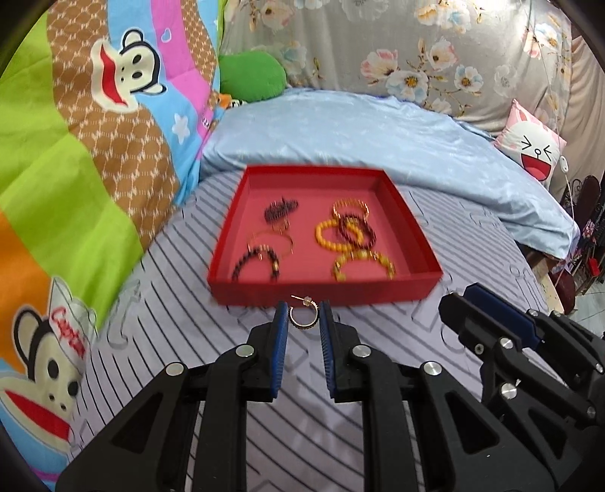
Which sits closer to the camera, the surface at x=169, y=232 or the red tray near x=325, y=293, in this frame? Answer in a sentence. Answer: The nearer one is the red tray near x=325, y=293.
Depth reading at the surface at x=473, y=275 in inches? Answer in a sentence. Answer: It's about 10.6 inches away.
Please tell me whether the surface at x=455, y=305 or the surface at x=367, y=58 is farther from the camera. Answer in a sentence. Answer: My answer is the surface at x=367, y=58.
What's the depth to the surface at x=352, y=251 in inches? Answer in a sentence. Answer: I'd say 11.6 inches.
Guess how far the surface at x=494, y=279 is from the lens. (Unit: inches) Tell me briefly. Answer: Estimated at 10.3 inches.
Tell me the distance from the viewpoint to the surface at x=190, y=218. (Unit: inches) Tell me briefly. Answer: 13.4 inches or so.
